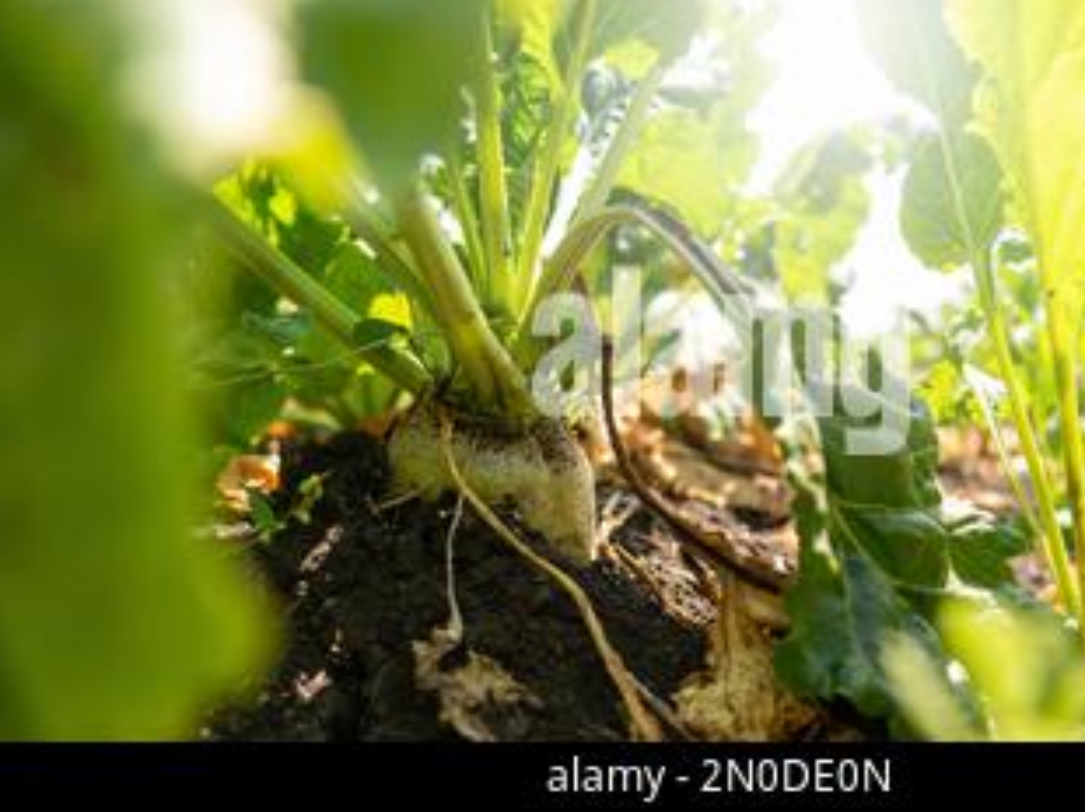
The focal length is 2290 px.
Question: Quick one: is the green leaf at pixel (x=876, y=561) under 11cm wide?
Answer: no

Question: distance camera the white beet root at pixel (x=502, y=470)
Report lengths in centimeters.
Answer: 115.6

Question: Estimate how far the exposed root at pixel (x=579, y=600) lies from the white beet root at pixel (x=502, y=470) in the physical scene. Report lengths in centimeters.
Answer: 9.2

